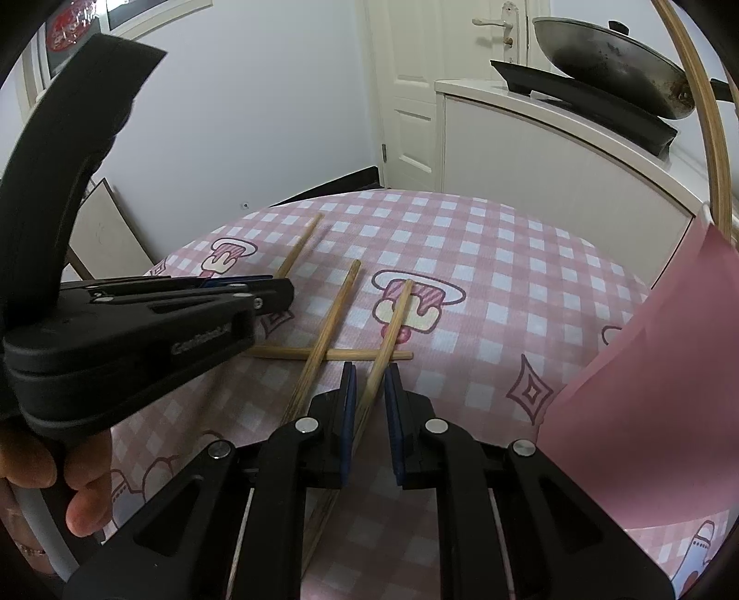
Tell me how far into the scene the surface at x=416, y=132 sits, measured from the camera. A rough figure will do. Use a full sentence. Along the camera's viewing axis, the surface at x=416, y=132 is 113 centimetres out.
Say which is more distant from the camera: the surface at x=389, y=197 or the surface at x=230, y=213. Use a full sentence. Comparing how far the surface at x=389, y=197 and the surface at x=230, y=213 are from the camera, the farther is the surface at x=230, y=213.
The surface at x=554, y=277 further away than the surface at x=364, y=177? No
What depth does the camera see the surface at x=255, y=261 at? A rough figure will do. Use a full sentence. The surface at x=255, y=261 has a depth from the camera of 20 centimetres.
